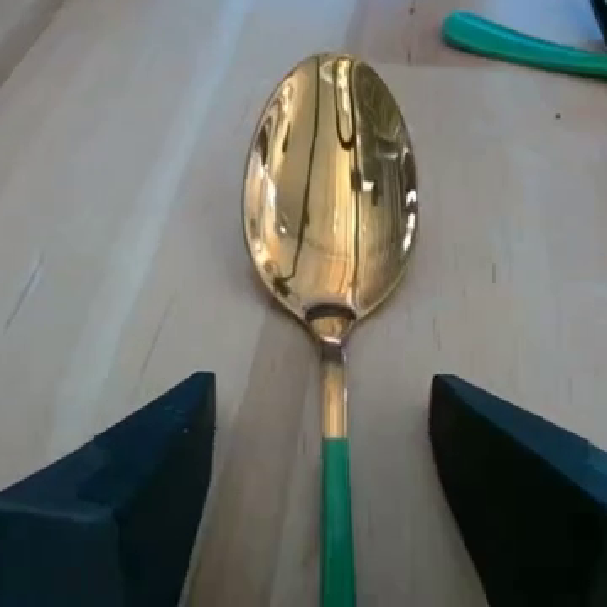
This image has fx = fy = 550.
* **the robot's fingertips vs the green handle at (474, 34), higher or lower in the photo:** lower
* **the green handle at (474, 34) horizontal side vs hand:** right
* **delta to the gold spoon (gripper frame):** 0.003 m right / 0.036 m up / 0.027 m forward
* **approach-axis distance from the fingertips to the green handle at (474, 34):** 0.097 m
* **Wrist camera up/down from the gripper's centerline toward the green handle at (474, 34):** up
